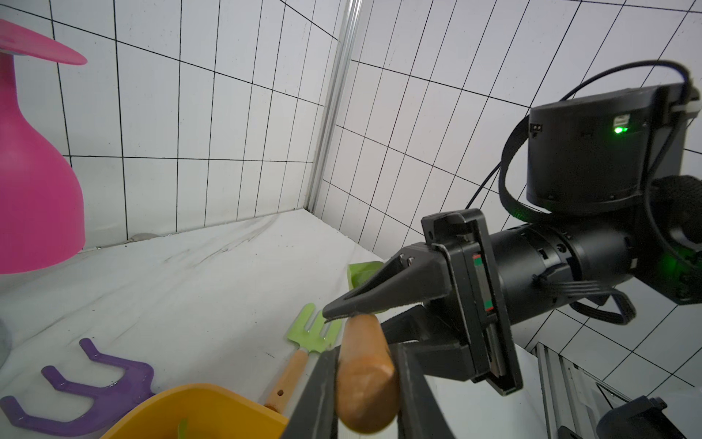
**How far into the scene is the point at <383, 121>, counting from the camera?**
about 0.665 m

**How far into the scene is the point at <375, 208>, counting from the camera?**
about 0.711 m

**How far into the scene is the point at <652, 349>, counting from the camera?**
about 0.454 m

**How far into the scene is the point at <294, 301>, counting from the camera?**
about 0.425 m

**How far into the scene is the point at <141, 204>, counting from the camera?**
about 0.443 m

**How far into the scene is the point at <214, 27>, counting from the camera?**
about 0.429 m

